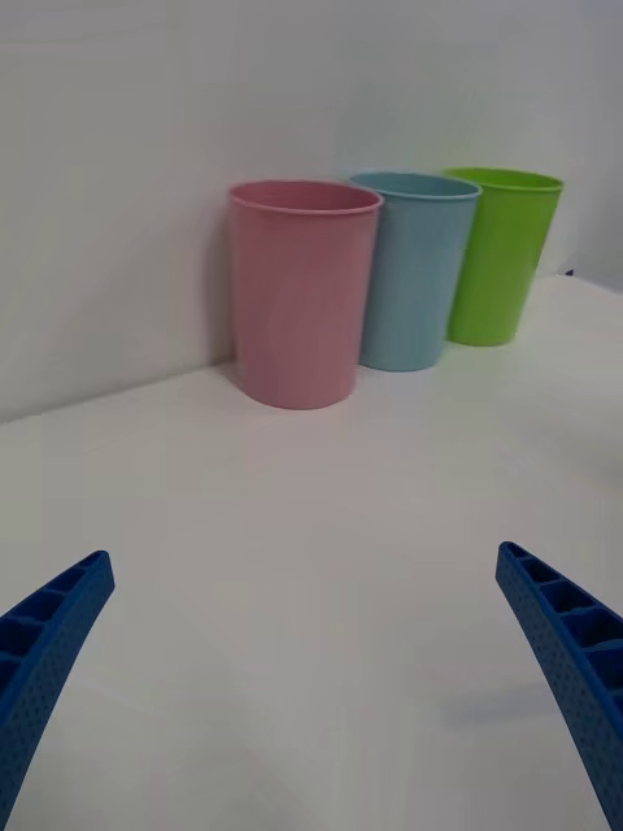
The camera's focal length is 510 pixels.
I need the length of the pink bin @ (301, 273). Give it in m. -> about 0.265 m
Can you estimate how wide the pink bin @ (301, 273) actually is in m? -> about 0.143 m
Let me know the depth of the pink bin @ (301, 273). Give it in m. -> about 0.501 m
